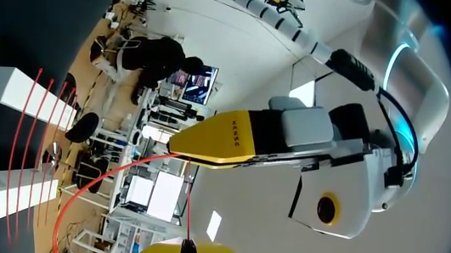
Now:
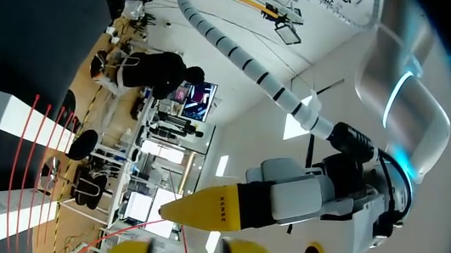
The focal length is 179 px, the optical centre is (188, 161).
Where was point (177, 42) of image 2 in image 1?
[177, 25]
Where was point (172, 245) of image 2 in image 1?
[174, 230]
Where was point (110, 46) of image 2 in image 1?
[110, 31]
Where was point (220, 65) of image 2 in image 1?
[222, 51]
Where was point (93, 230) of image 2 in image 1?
[95, 216]
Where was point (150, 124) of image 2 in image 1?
[151, 107]
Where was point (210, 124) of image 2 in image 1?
[210, 109]
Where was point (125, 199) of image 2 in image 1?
[126, 183]
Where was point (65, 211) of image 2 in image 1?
[67, 197]
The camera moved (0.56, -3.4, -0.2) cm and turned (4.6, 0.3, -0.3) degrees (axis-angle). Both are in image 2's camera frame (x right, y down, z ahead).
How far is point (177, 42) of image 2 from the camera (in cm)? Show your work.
Match in image 1: (177, 25)
Lens distortion: too large to triangulate
Depth by eye ≈ 258.6 cm
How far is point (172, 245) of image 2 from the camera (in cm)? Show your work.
Match in image 1: (174, 230)
Lens distortion: too large to triangulate
Depth by eye ≈ 464.7 cm
